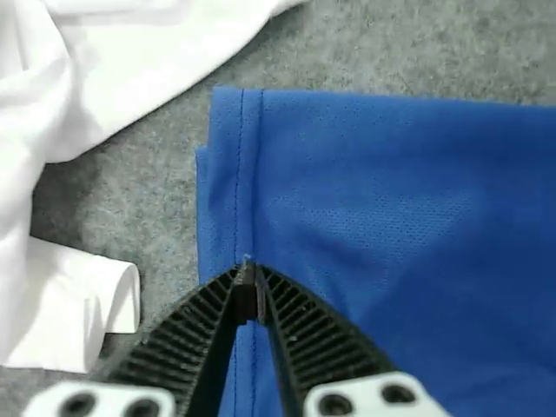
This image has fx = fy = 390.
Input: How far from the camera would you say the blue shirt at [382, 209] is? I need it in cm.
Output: 15.3
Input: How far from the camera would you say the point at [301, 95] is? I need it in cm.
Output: 15.2
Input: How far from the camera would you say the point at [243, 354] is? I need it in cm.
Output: 15.4
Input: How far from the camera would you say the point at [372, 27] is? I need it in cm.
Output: 16.3
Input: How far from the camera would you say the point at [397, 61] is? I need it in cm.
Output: 16.2
